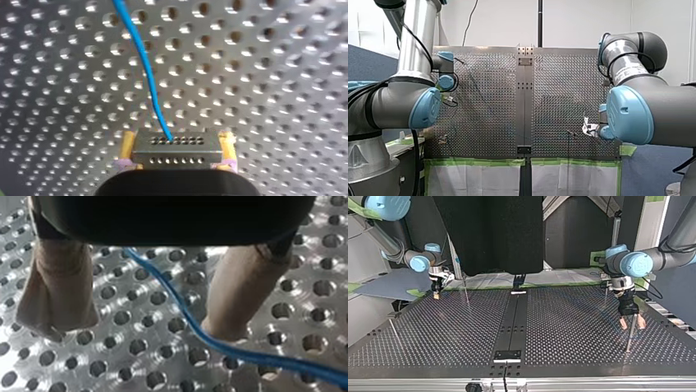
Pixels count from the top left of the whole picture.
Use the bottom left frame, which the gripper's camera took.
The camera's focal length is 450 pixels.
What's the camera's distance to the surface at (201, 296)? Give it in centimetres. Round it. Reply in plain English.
The estimated depth of the surface at (201, 296) from the camera is 21 cm.
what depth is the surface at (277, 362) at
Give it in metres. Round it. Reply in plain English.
From the lens, the surface at (277, 362) is about 0.18 m away.
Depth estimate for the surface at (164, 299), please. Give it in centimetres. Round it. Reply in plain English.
Relative to the camera, the surface at (164, 299) sits at a depth of 22 cm.
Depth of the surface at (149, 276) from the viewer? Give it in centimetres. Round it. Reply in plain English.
The surface at (149, 276) lies at roughly 23 cm from the camera.
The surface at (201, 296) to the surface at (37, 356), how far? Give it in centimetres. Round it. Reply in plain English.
The surface at (37, 356) lies at a distance from the surface at (201, 296) of about 8 cm.
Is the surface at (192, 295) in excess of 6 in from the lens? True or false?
true
